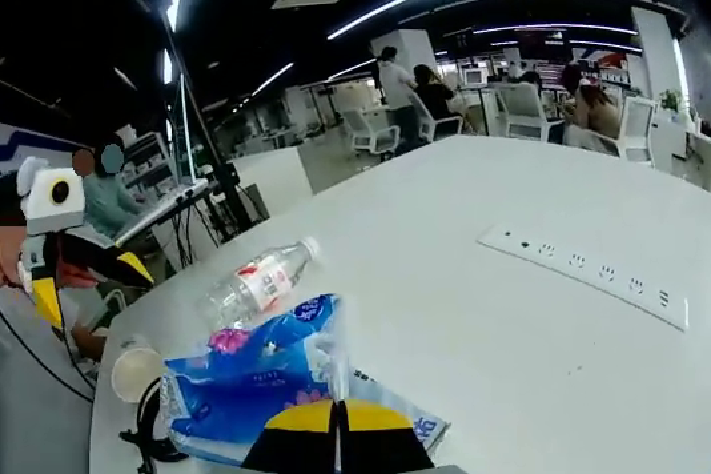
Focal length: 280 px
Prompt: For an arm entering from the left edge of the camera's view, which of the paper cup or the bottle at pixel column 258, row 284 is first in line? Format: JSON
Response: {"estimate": "the paper cup"}

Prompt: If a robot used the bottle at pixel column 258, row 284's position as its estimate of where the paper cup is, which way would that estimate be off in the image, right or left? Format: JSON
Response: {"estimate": "right"}

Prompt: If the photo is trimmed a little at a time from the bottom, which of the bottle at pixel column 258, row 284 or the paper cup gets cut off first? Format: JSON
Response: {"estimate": "the paper cup"}

